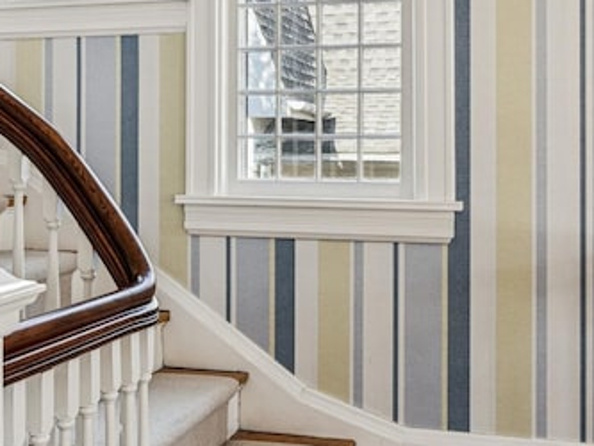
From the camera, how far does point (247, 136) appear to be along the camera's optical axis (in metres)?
3.50

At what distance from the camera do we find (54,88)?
11.8ft

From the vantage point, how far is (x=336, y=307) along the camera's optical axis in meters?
3.40

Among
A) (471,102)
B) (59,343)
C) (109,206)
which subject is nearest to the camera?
(59,343)

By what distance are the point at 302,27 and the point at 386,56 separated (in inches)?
12.5

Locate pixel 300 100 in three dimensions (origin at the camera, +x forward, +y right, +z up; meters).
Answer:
(3.47, 0.01, 0.43)

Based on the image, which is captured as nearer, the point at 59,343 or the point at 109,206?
the point at 59,343

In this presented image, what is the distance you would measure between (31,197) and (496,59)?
1746mm

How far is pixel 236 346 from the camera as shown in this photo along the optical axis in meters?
3.46

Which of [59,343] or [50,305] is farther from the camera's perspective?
[50,305]

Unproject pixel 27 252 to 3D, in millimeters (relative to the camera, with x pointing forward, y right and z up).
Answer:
(3558, -993, -109)

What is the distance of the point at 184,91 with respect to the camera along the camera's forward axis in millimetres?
3463

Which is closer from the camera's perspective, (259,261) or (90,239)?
(90,239)

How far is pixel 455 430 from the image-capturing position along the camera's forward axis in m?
3.33

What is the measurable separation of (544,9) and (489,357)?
3.76 feet

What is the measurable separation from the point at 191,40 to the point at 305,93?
0.45 meters

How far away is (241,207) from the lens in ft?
11.2

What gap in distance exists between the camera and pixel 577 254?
126 inches

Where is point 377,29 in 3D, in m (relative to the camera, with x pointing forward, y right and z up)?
(3.37, 0.28, 0.67)

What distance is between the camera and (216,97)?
342cm

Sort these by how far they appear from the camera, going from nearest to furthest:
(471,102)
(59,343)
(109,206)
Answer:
(59,343), (109,206), (471,102)

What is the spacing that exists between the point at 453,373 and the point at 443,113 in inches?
34.0

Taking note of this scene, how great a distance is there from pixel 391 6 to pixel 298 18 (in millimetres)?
330
